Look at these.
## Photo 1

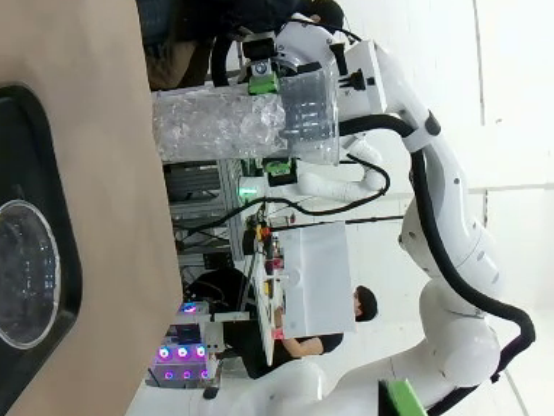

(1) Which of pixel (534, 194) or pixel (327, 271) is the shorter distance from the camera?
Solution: Pixel (327, 271) is nearer the lens.
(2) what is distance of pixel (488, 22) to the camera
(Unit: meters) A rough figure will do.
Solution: The depth is 3.4 meters.
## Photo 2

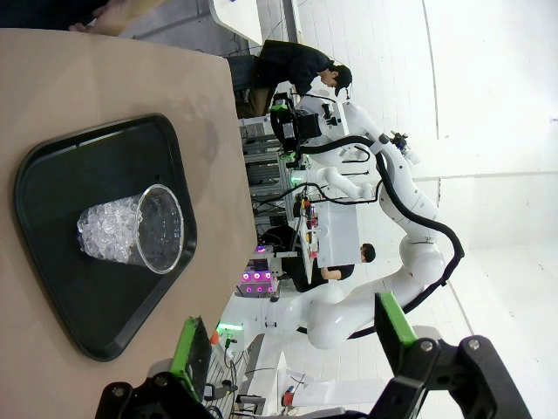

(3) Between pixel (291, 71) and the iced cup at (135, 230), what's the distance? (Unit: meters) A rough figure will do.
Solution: ~2.2 meters
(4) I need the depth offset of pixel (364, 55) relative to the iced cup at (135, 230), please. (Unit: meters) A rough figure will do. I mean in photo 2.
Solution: The gap is 3.0 meters.
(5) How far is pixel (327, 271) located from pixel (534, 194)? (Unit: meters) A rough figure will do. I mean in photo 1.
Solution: approx 2.0 meters
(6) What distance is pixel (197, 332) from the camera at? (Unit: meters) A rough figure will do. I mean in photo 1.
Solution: Depth: 3.0 meters.
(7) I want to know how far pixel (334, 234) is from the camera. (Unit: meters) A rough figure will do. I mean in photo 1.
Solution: I'd say 2.8 meters.
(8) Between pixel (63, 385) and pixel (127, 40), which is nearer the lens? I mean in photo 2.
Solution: Closer: pixel (63, 385)
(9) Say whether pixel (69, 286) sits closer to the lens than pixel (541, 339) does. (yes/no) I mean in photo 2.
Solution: yes
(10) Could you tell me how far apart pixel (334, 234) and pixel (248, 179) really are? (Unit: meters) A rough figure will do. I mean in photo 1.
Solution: 0.6 meters
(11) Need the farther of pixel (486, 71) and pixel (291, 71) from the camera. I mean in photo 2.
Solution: That would be pixel (486, 71).
